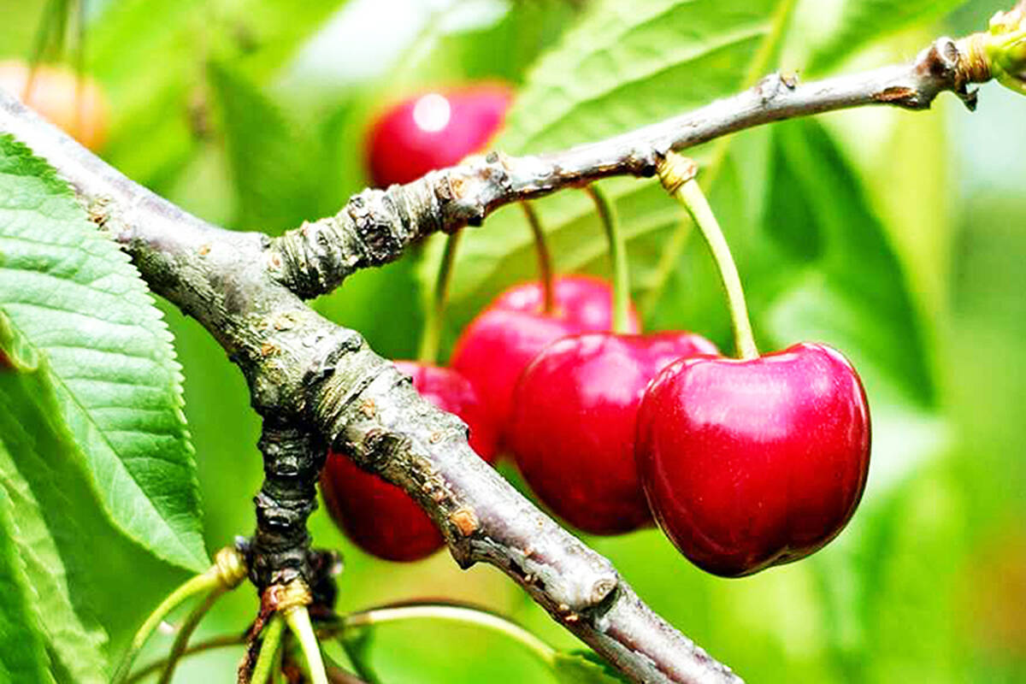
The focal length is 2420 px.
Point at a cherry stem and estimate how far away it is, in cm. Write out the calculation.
Position in the image: (451, 616)
Edges: (343, 617), (554, 651)
Apparent span = sqrt((554 - 343)^2 + (651 - 617)^2) = 214 px
Actual span ≈ 2.4 cm
Distance = focal length * actual span / apparent span = 2420 * 2.4 / 214 = 27.1 cm
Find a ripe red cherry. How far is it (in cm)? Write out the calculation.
Position in the image: (753, 454)
Edges: (652, 512), (863, 392)
Apparent span = sqrt((863 - 652)^2 + (512 - 392)^2) = 243 px
Actual span ≈ 2.5 cm
Distance = focal length * actual span / apparent span = 2420 * 2.5 / 243 = 24.9 cm
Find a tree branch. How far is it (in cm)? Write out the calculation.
Position in the image: (583, 166)
Edges: (275, 258), (968, 58)
Apparent span = sqrt((968 - 275)^2 + (258 - 58)^2) = 721 px
Actual span ≈ 7.7 cm
Distance = focal length * actual span / apparent span = 2420 * 7.7 / 721 = 25.8 cm
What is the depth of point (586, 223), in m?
0.340
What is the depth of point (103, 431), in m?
0.237
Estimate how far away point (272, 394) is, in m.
0.253
